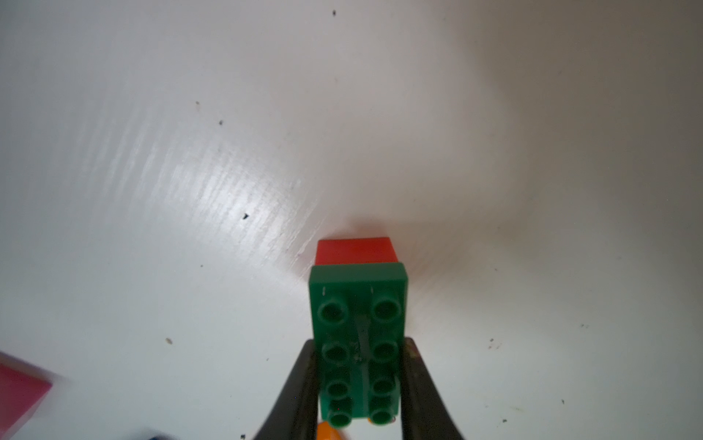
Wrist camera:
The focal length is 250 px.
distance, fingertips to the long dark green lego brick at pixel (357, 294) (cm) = 3
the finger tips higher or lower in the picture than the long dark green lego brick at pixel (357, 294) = lower
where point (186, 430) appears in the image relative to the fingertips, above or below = below
